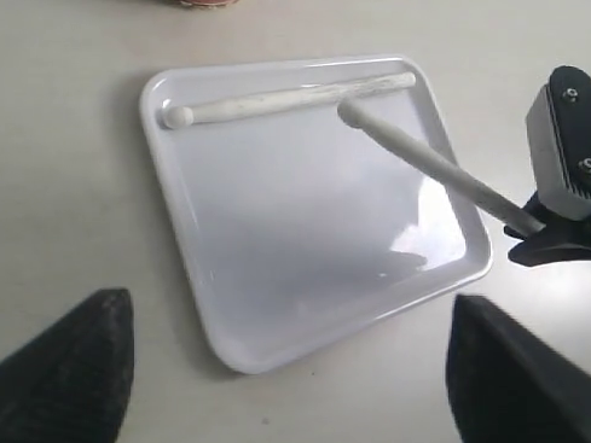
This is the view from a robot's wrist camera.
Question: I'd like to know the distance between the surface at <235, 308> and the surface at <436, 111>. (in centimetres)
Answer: about 25.4 centimetres

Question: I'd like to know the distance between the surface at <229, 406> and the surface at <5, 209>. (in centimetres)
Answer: about 16.3 centimetres

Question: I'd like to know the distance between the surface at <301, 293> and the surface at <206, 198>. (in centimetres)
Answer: about 8.8 centimetres

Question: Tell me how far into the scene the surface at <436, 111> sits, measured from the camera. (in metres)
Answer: about 0.501 metres

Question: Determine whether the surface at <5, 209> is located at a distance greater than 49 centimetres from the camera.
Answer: no

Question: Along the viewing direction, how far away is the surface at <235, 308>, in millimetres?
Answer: about 364 millimetres

